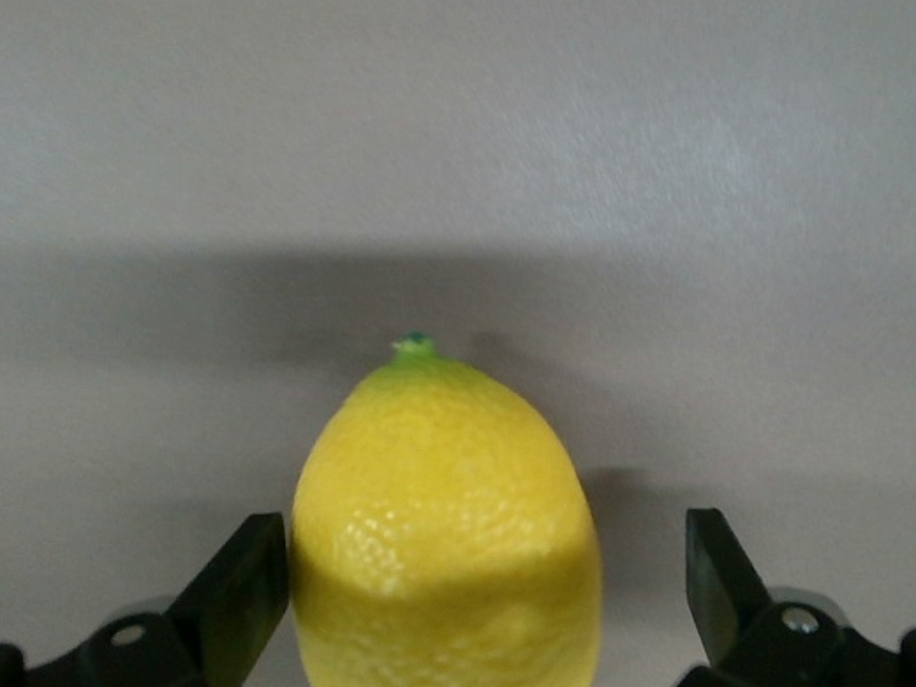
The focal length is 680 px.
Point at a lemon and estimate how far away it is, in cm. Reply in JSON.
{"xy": [448, 575], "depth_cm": 12.3}
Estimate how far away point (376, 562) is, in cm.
12.4
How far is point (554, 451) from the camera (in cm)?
14.6
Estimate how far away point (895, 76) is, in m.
0.17
